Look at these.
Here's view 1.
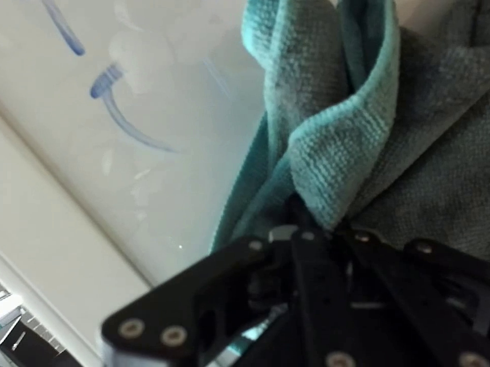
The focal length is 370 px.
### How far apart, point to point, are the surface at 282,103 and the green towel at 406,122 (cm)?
5.1

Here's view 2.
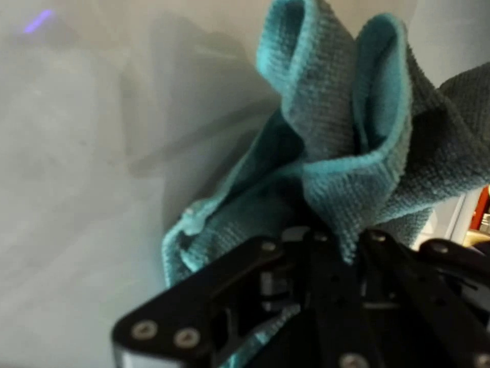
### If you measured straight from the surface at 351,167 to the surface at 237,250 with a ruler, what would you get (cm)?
4.9

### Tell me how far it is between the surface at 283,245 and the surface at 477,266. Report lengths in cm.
6.0

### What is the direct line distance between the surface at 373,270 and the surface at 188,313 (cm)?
6.0

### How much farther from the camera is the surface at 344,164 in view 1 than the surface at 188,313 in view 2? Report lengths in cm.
3.6

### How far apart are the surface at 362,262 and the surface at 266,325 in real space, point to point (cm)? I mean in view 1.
3.7

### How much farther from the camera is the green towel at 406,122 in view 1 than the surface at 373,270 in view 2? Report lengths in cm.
2.9

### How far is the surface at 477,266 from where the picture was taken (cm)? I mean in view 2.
11.0

